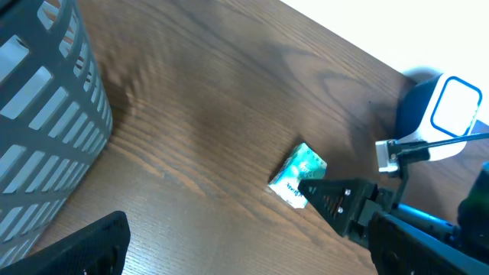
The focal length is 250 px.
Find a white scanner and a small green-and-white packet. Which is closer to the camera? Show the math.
White scanner: at (452, 107), depth ≈ 37.4 cm
Small green-and-white packet: at (298, 174), depth ≈ 33.0 cm
Comparison: 33.0 < 37.4
Answer: small green-and-white packet
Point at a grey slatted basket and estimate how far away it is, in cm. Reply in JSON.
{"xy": [38, 114], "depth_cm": 17.3}
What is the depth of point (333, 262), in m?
0.348
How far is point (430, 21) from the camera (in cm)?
36.7
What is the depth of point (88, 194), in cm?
29.1
